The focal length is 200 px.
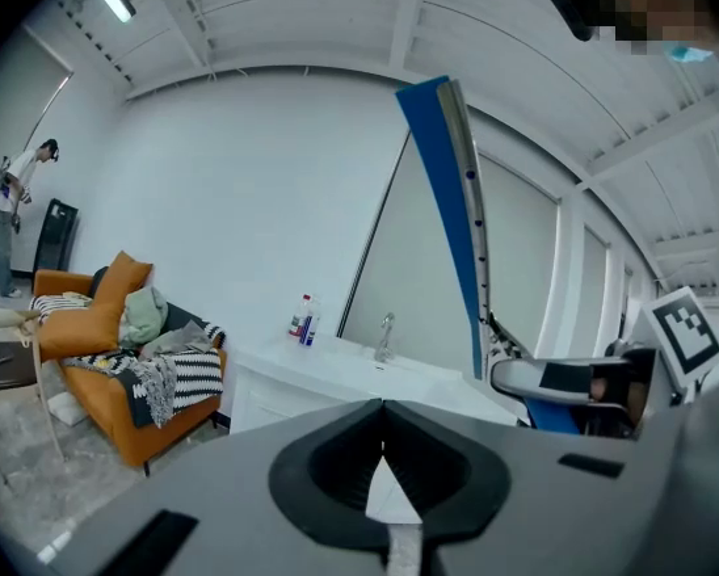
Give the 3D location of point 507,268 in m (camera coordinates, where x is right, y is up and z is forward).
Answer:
(1.117, 0.167, 1.274)

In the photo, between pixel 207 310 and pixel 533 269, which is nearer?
pixel 207 310

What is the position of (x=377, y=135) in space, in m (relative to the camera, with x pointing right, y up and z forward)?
(0.099, 1.037, 1.172)

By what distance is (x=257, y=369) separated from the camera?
21.19 inches

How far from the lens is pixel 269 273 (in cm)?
108.6

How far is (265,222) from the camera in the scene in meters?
1.11

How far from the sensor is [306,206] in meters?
1.12

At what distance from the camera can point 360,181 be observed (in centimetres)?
113.4

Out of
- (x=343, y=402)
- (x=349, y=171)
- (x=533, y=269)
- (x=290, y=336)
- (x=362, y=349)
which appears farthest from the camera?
(x=533, y=269)

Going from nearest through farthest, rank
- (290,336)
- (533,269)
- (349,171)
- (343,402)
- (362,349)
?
1. (343,402)
2. (290,336)
3. (362,349)
4. (349,171)
5. (533,269)

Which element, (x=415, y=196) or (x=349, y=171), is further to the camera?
(x=415, y=196)

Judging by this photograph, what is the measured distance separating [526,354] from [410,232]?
125.4 cm

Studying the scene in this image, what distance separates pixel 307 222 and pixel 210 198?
0.75 metres

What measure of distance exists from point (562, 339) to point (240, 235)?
2.40 metres

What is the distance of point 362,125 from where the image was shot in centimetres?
118.2

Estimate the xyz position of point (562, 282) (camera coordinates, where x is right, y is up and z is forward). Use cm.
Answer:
(168.4, 7.5, 117.9)

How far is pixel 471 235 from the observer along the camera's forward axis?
91 millimetres

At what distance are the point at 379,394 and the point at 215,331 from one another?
100.5cm

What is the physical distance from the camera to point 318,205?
112.0cm

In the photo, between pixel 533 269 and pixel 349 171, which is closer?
pixel 349 171

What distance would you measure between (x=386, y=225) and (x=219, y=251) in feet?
3.52

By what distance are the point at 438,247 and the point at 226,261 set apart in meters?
1.36

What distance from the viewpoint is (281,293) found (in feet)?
3.52
